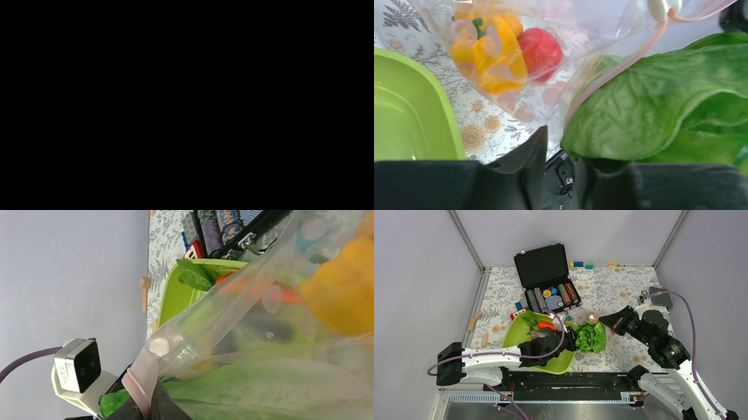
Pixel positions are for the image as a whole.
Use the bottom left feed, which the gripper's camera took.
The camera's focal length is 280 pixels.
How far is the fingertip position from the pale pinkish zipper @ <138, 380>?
2.9 centimeters
